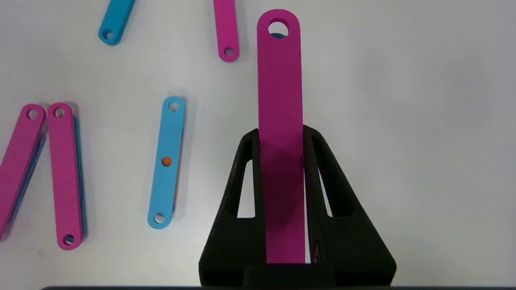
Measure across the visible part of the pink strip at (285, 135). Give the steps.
Actual span ≈ 2.0 cm
Edges: (259, 136), (302, 135)
Span in the image = √((302 − 259)² + (136 − 135)²) = 43 px
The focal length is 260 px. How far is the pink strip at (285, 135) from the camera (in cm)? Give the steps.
Depth = focal length × actual span / span in the image = 260 × 2.0 / 43 = 12.1 cm
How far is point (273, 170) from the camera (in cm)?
12.5
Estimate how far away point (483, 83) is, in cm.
28.0
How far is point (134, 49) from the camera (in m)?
0.251
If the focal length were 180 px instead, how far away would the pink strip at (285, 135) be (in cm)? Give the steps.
Depth = focal length × actual span / span in the image = 180 × 2.0 / 43 = 8.4 cm
